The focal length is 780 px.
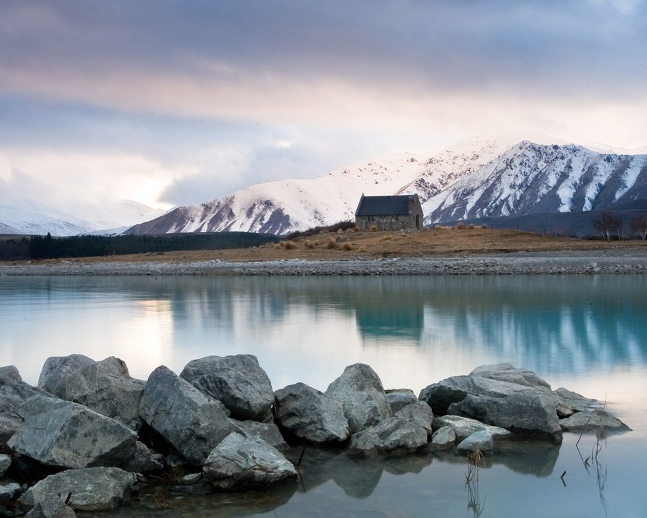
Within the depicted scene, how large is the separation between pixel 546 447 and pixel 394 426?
194cm

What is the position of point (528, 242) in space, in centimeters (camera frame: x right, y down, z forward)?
(1947, -159, 7471)

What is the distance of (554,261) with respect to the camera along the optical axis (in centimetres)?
6108

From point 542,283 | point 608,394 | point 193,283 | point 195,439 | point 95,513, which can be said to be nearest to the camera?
point 95,513

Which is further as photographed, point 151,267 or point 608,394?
point 151,267

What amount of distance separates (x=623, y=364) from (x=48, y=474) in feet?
42.9

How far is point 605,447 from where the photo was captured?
10.1 metres

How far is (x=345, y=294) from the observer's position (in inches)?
1624

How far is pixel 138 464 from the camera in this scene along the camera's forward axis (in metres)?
8.82

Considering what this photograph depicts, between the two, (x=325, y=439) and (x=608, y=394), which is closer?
(x=325, y=439)

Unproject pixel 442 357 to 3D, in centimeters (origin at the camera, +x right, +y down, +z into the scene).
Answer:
(282, 234, 1866)

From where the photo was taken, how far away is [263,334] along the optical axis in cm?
2415

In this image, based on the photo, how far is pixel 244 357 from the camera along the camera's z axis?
11.0m

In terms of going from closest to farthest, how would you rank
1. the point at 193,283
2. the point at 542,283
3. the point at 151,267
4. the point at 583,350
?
the point at 583,350 < the point at 542,283 < the point at 193,283 < the point at 151,267

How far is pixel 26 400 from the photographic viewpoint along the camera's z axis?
9.51 metres

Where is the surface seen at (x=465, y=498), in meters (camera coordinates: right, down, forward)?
(1.48, 2.49, 8.22)

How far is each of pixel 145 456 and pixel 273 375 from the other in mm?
7598

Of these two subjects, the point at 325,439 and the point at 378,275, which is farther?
the point at 378,275

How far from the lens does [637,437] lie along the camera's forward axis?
10629 mm

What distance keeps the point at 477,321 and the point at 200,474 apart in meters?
19.3

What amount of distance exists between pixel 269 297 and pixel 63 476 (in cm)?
3295

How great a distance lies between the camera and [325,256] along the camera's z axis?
247 ft

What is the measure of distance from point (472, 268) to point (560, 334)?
36.2m
